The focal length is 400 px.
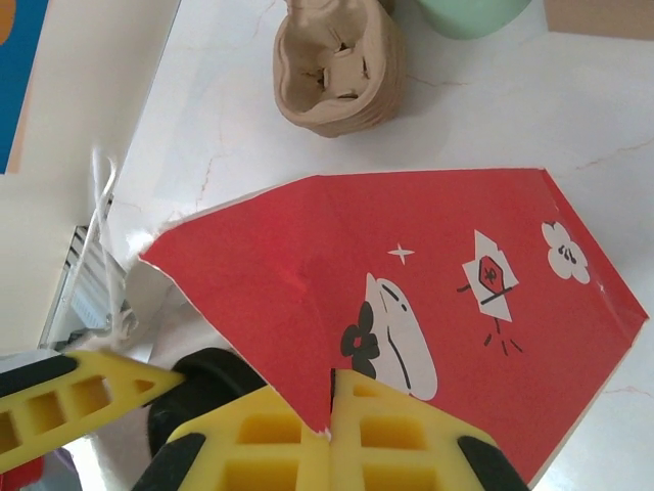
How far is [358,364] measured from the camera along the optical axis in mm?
96

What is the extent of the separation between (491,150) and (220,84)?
0.367m

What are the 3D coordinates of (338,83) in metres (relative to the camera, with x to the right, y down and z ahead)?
(0.013, -0.149, 0.367)

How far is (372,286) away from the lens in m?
0.114

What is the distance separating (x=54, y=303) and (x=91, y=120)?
0.355 metres

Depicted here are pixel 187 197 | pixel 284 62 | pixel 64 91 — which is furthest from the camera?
pixel 64 91

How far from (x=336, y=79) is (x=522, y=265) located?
26.2 cm

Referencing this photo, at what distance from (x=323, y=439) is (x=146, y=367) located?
96 mm

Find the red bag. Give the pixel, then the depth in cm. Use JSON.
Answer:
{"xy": [429, 257], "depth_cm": 13.9}

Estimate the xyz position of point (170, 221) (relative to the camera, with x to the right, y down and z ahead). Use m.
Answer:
(-0.224, -0.035, 0.579)

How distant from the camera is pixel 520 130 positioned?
1.077 feet

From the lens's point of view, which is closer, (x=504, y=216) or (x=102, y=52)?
(x=504, y=216)

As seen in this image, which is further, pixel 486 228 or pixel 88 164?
pixel 88 164

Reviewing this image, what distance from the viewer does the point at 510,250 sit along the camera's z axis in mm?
178

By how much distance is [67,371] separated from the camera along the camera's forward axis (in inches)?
4.80

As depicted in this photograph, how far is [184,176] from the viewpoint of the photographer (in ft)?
1.858

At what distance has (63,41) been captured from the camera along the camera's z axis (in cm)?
58.1

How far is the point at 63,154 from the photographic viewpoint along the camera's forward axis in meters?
0.654
